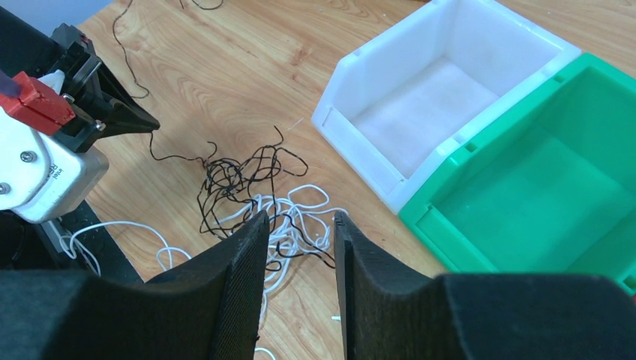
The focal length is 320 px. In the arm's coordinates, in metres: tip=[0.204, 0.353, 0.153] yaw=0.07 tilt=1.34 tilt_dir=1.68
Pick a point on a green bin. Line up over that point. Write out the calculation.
Green bin: pixel (522, 208)
Spot straight below the gripper: (330, 276)
Gap right in the picture ~ 0.166 m
Gap up in the picture ~ 0.054 m
Picture right, in the arm's axes = (cos(yaw), sin(yaw)) = (cos(0.07), sin(0.07)) = (0.998, 0.070)
Picture up, in the arm's axes = (-sin(yaw), cos(yaw)) = (-0.070, 0.998)
Move = gap right * picture right + gap up * picture up = 0.166 * (0.998, 0.070) + 0.054 * (-0.070, 0.998) = (0.162, 0.066) m
New position = tip + move = (0.204, 0.353) + (0.162, 0.066) = (0.366, 0.419) m
Length of the move = sqrt(0.162**2 + 0.066**2) = 0.175 m
Already lined up (within 0.02 m)? 0.175 >= 0.02, so no
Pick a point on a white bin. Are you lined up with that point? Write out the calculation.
White bin: pixel (431, 80)
Spot straight below the gripper: (330, 276)
Gap right in the picture ~ 0.111 m
Gap up in the picture ~ 0.199 m
Picture right, in the arm's axes = (cos(yaw), sin(yaw)) = (cos(0.07), sin(0.07)) = (0.998, 0.070)
Picture up, in the arm's axes = (-sin(yaw), cos(yaw)) = (-0.070, 0.998)
Move = gap right * picture right + gap up * picture up = 0.111 * (0.998, 0.070) + 0.199 * (-0.070, 0.998) = (0.097, 0.206) m
New position = tip + move = (0.204, 0.353) + (0.097, 0.206) = (0.301, 0.559) m
Length of the move = sqrt(0.097**2 + 0.206**2) = 0.228 m
Lined up (within 0.02 m)? 0.228 >= 0.02, so no
